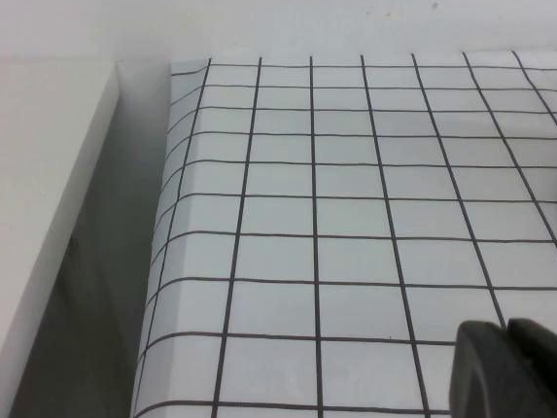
Prompt: What is the distance between the camera and pixel [534, 367]?
Response: 9.2 centimeters.

Prompt: What distance is pixel [284, 58] from the camera at?
Response: 55.9 centimeters.

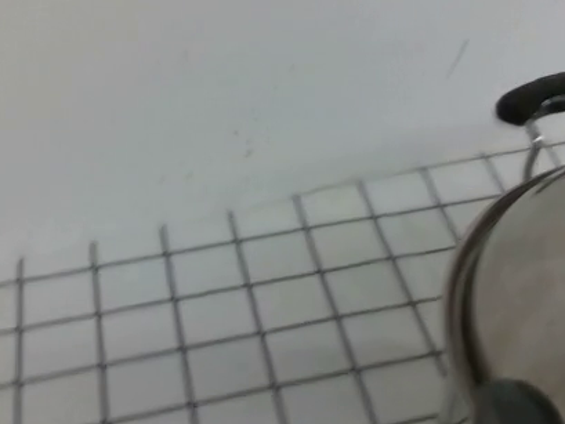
Prompt: What is the distance between the camera and pixel [218, 368]?
Response: 49.5 centimeters.

Prompt: What distance is pixel [300, 17] from the camera at?
Response: 51.0 centimeters.

